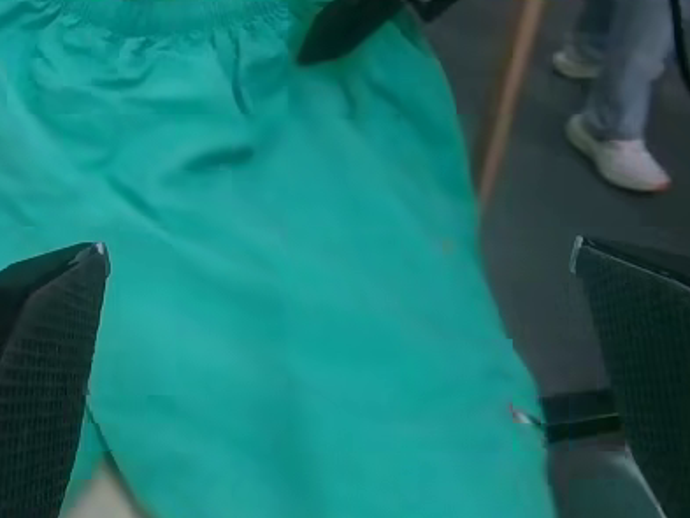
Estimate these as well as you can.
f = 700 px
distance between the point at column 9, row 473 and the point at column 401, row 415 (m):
0.20
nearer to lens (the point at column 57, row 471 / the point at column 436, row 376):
point at column 57, row 471
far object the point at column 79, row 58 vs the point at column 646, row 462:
point at column 79, row 58
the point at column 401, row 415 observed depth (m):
0.26
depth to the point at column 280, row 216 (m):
0.33
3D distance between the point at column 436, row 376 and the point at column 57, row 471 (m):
0.21
